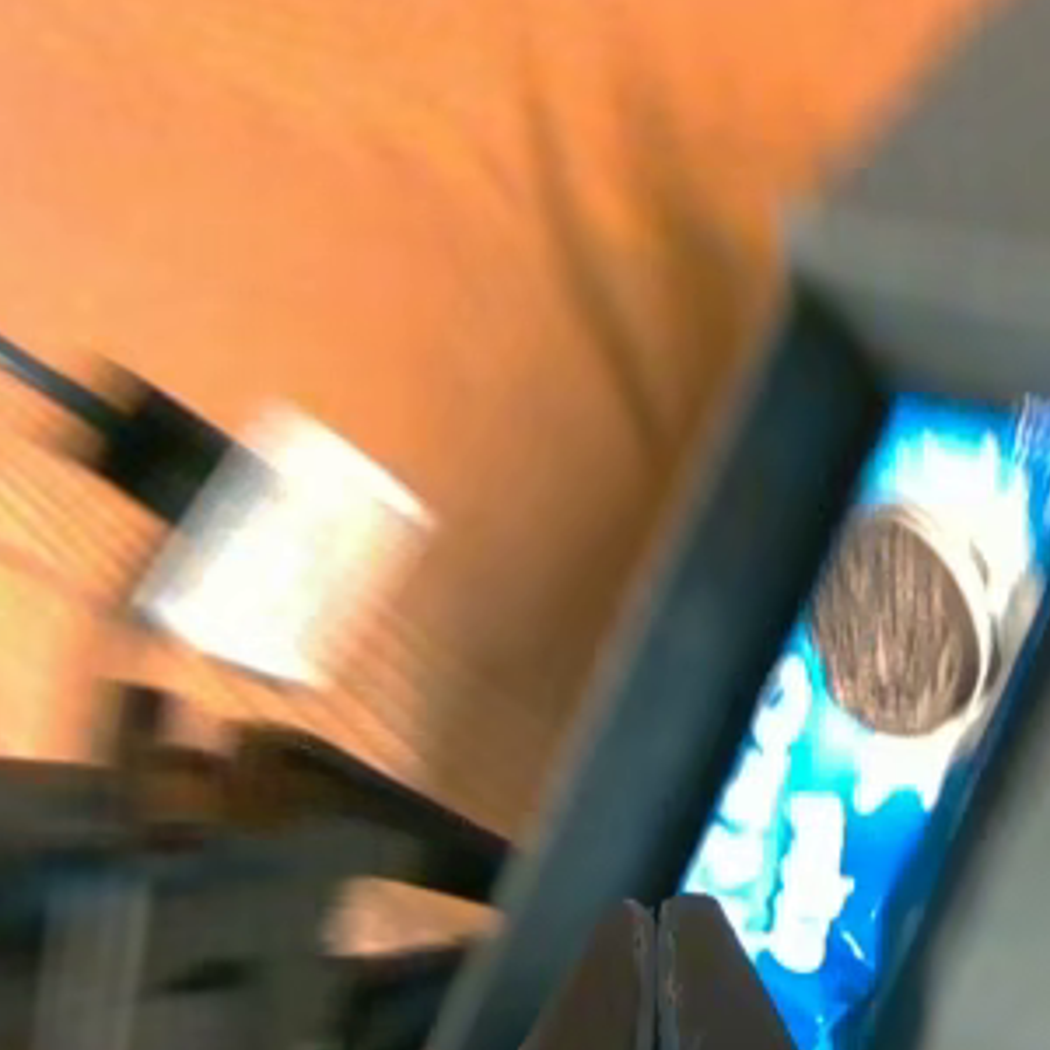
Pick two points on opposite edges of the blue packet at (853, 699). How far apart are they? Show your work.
Real size ~ 4.2 cm
Endpoints: (776, 665), (984, 758)
Size in the image = sqrt((984 - 776)**2 + (758 - 665)**2) = 228 px
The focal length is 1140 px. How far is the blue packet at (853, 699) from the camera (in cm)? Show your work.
Distance from the camera = focal length * real size / size in the image = 1140 * 4.2 / 228 = 21.0 cm
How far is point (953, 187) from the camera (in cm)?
19.7
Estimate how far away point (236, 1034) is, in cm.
18.6
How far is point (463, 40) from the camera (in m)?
0.375
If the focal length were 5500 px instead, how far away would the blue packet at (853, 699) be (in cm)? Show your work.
Distance from the camera = focal length * real size / size in the image = 5500 * 4.2 / 228 = 101.3 cm
